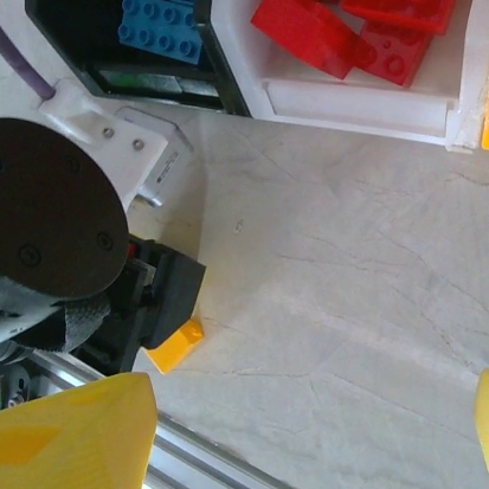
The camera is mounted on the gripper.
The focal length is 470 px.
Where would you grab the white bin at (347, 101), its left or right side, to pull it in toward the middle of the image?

left

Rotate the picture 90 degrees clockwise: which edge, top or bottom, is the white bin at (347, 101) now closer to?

bottom

